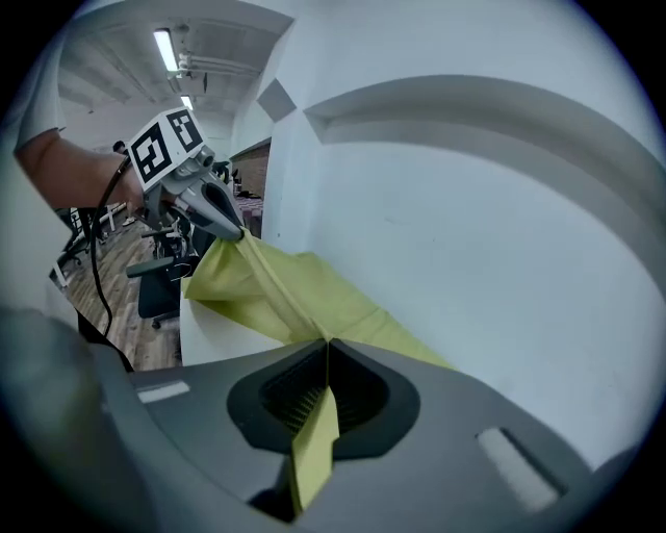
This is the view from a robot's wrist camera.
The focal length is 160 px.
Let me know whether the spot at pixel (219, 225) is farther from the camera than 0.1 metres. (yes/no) Yes
